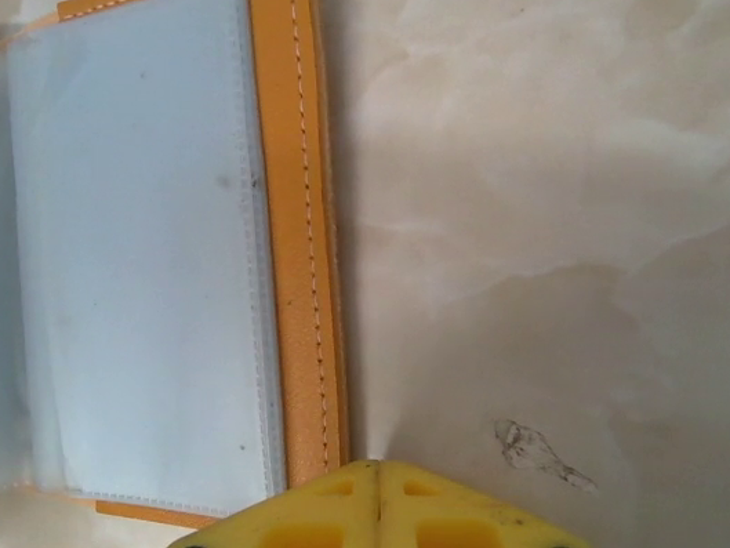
i need the depth for pixel (173, 304)
Answer in mm.
About 99 mm
Of the two, pixel (26, 235) and pixel (694, 293), which one is farther back?
Pixel (26, 235)
Work out how far pixel (235, 475) is from the camera's viewpoint. Answer in mm.
About 97 mm
